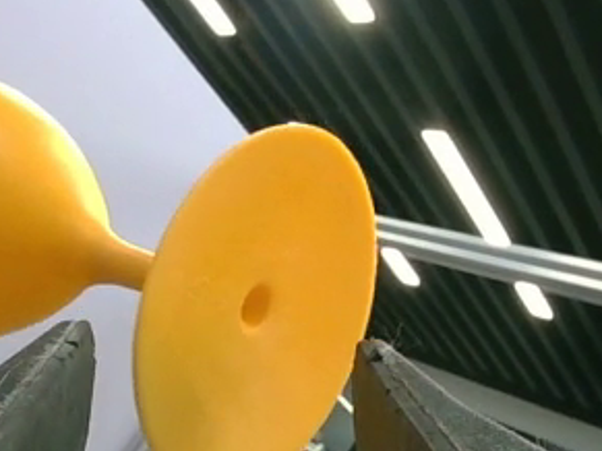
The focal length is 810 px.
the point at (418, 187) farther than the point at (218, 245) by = 3.2 meters.
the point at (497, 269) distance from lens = 0.9 meters.
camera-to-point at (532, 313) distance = 3.7 meters.
